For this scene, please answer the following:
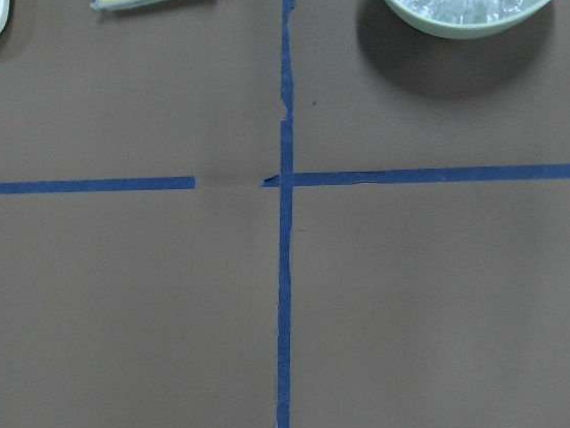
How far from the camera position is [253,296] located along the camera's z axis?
356 mm

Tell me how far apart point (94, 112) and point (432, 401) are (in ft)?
1.121

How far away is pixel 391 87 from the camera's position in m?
0.348

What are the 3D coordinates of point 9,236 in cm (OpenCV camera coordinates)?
(-22.8, 1.9, 40.5)

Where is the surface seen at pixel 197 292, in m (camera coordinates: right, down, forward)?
(-0.066, 0.060, 0.366)

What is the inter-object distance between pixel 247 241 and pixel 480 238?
0.551 ft

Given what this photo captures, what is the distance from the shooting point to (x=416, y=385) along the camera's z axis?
326 mm

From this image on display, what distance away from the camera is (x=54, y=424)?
1.251ft

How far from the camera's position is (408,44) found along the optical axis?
0.349 metres

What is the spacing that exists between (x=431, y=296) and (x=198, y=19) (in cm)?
27.8

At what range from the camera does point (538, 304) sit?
31.4 cm

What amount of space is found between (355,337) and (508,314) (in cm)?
10.5

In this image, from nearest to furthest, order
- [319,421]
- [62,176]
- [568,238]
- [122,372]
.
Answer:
[568,238] < [319,421] < [122,372] < [62,176]

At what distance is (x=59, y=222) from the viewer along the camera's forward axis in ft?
1.301

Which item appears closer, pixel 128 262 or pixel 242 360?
pixel 242 360

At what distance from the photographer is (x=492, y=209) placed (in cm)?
32.6

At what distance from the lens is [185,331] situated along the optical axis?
1.198 ft

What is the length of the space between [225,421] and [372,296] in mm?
143

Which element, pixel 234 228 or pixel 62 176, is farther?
pixel 62 176

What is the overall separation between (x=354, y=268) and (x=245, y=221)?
89 millimetres

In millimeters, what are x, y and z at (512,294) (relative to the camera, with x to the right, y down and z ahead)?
(155, 54, 318)

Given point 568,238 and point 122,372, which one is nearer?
point 568,238

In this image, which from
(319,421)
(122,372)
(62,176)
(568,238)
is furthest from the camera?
(62,176)
